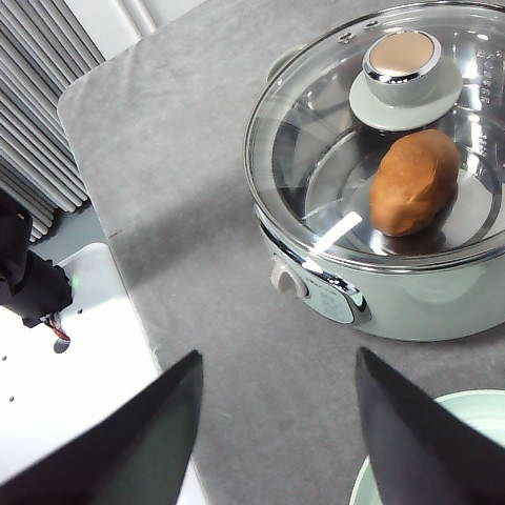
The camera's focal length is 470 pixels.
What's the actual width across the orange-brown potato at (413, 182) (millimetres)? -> Approx. 62 millimetres.
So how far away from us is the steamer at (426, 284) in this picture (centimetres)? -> Approx. 29.1 centimetres.
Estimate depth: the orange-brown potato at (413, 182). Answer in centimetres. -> Approx. 35.1 centimetres.
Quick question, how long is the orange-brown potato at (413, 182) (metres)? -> Approx. 0.090 metres.
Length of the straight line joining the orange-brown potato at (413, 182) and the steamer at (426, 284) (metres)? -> Approx. 0.093 metres.
